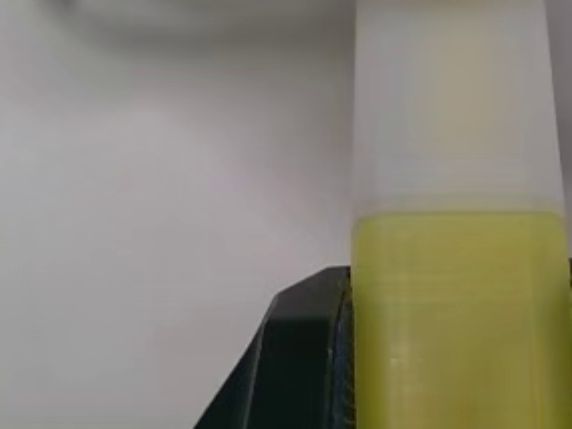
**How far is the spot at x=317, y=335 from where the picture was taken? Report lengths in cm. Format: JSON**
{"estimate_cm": 7.4}

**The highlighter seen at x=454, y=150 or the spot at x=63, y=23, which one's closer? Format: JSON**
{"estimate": "highlighter seen at x=454, y=150"}

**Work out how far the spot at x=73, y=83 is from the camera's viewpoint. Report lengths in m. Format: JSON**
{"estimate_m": 0.154}

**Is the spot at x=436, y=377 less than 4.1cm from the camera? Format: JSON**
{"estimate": false}

